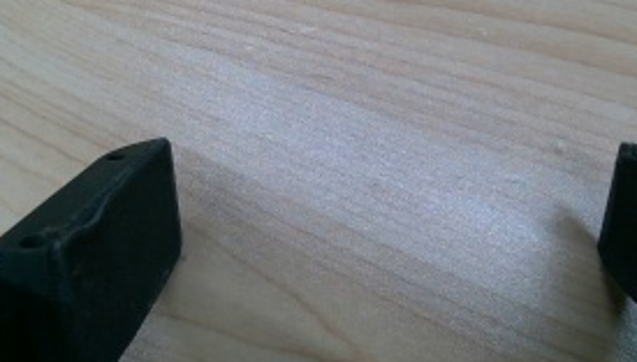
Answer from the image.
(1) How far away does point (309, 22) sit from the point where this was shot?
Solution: About 124 mm.
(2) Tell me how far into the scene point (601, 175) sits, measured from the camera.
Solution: About 105 mm.
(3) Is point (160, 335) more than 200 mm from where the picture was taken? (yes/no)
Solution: No.
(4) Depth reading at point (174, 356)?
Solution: About 97 mm.
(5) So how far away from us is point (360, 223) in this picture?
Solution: About 104 mm.
